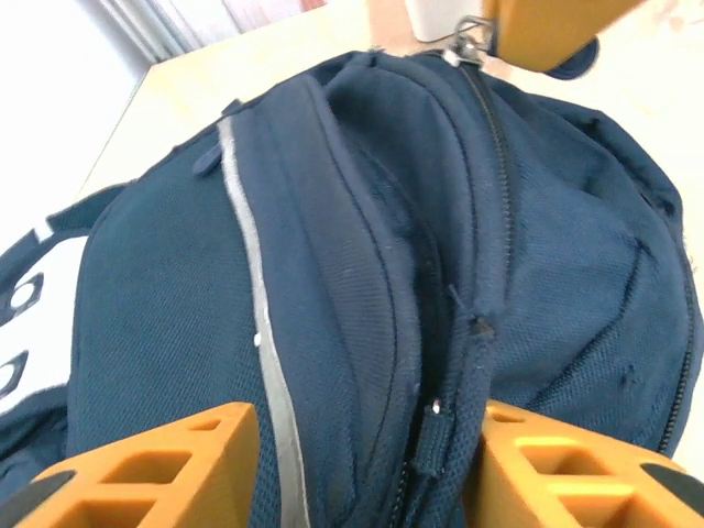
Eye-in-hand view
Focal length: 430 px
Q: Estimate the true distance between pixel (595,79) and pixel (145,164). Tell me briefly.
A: The distance separating pixel (595,79) and pixel (145,164) is roughly 17.1 inches.
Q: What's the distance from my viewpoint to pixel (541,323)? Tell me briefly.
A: The distance between the lens and pixel (541,323) is 4.1 inches.
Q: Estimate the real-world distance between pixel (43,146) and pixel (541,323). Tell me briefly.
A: Going straight from pixel (43,146) to pixel (541,323) covers 24.6 inches.
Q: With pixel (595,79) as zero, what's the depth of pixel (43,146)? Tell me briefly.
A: Pixel (43,146) is more remote from the camera than pixel (595,79) by 9.2 inches.
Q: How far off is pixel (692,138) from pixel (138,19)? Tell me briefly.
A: As the crow flies, pixel (138,19) to pixel (692,138) is 27.0 inches.
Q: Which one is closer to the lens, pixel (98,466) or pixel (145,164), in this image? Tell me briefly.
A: Of pixel (98,466) and pixel (145,164), the one in front from the camera's view is pixel (98,466).
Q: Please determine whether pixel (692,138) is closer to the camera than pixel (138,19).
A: yes
